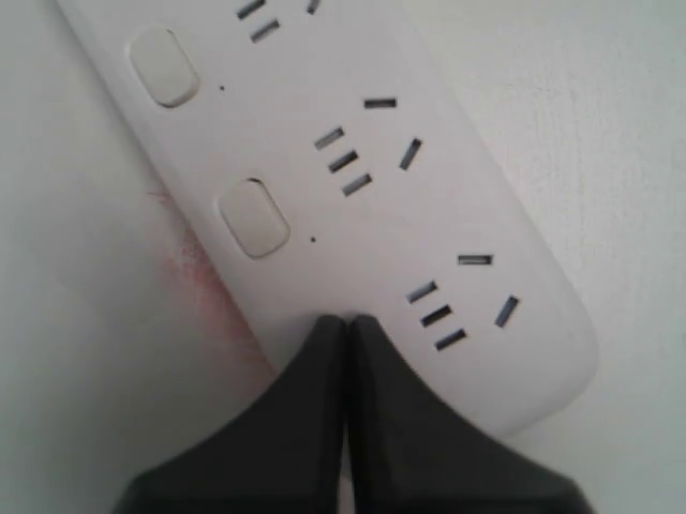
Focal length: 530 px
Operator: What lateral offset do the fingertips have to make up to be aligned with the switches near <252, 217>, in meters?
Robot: 0.022 meters to the left, roughly.
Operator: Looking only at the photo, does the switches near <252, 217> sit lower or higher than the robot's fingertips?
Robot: In the photo, the switches near <252, 217> appears higher than the robot's fingertips.
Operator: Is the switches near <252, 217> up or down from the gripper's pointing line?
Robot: Go up.
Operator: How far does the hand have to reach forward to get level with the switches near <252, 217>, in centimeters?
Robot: Looks like 1.6 centimeters.
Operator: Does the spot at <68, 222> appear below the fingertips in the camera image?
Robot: No.
